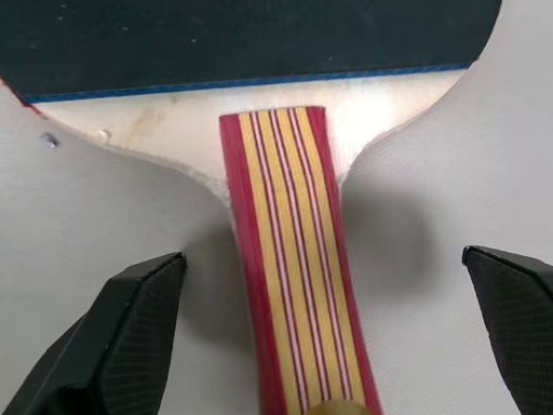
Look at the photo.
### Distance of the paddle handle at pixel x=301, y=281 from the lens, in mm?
88 millimetres.

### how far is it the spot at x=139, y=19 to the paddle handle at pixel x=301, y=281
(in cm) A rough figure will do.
7 centimetres.

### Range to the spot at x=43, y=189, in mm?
105 millimetres.

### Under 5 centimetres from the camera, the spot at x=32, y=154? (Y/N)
N.

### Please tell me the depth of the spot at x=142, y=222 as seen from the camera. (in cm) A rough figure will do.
11 centimetres.

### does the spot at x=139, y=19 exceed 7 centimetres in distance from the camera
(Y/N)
Y.

